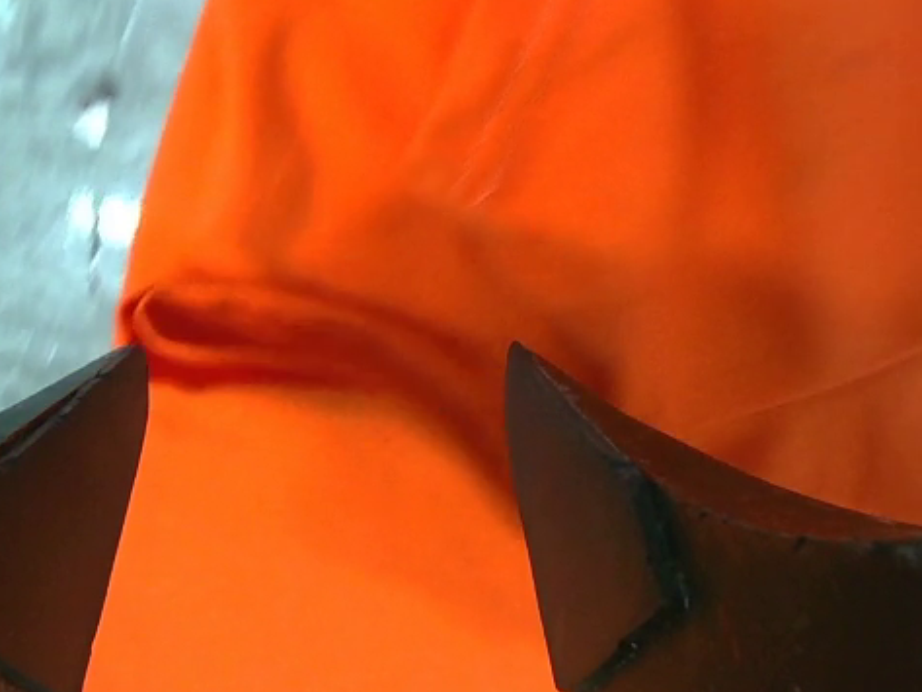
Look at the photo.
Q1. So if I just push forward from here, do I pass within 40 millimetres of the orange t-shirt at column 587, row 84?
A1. no

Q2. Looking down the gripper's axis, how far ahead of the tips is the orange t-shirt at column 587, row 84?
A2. around 44 millimetres

